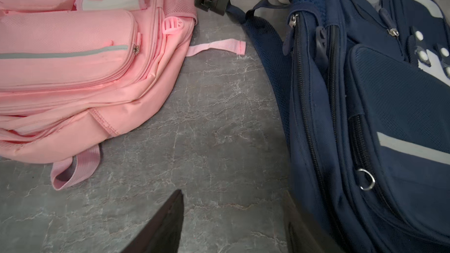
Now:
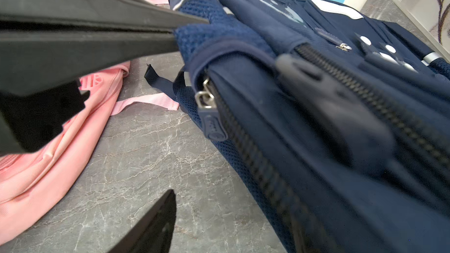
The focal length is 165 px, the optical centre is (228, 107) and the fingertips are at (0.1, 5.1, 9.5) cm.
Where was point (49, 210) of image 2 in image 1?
[149, 118]
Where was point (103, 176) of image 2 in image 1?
[186, 101]
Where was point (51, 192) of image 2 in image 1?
[153, 104]
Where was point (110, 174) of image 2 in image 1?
[192, 101]
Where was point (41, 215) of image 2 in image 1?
[144, 120]
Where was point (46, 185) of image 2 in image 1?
[150, 98]
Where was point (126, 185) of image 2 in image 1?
[207, 110]
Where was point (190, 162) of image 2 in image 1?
[258, 101]
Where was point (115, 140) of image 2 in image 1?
[192, 77]
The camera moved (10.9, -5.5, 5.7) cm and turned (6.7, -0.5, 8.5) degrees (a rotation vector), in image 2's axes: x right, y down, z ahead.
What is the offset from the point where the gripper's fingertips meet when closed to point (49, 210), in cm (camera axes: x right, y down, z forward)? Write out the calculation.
Match in image 1: (149, 118)
Lens distortion: small
Without the rotation = (149, 118) rotated by (-6.7, 0.5, -8.5) degrees = (153, 149)
Disparity in x = 153 − 49 = 104 px
Pixels from centre = 153 − 228 = -75 px
Depth = (focal length × move right − pixels from centre × move ahead) ÷ disparity = (165 × 10.9 − (-75) × 5.7) ÷ 104 = (1798.5 − (-427.5)) ÷ 104 = 2226 ÷ 104 = 21.4 cm
Right of the camera ≈ -23.3 cm
Down from the camera ≈ 12.5 cm
Offset = (right, down, depth) − fingertips = (-23.3, 12.5, 21.4) − (0.1, 5.1, 9.5) = (-23.4, 7.4, 11.9) cm
Would the fingertips close on that exact spot? no
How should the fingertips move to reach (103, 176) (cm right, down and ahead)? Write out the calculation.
Match in image 1: (186, 101)
Lens distortion: small
Without the rotation = (186, 101) rotated by (-6.7, 0.5, -8.5) degrees = (188, 126)
Disparity in x = 188 − 103 = 85 px
Pixels from centre = 188 − 228 = -40 px
Depth = (focal length × move right − pixels from centre × move ahead) ÷ disparity = (165 × 10.9 − (-40) × 5.7) ÷ 85 = (1798.5 − (-228)) ÷ 85 = 2026.5 ÷ 85 = 23.8 cm
Right of the camera ≈ -18.1 cm
Down from the camera ≈ 9.3 cm
Offset = (right, down, depth) − fingertips = (-18.1, 9.3, 23.8) − (0.1, 5.1, 9.5) = (-18.2, 4.2, 14.3) cm
Would the fingertips close on that exact spot? no
